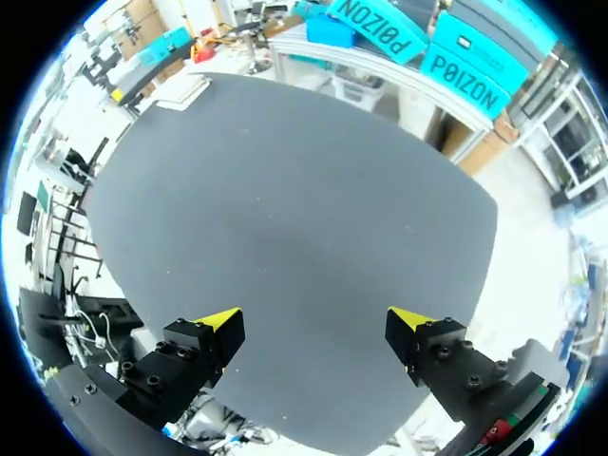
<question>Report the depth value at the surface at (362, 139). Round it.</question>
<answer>38 cm.</answer>
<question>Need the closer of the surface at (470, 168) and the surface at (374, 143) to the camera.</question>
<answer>The surface at (374, 143).</answer>
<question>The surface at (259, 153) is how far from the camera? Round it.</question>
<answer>37 cm.</answer>
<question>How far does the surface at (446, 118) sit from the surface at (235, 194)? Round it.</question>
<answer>125 cm.</answer>
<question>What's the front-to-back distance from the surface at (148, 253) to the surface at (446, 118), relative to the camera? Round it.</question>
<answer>54 cm.</answer>
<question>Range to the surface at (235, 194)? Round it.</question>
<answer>35 cm.</answer>
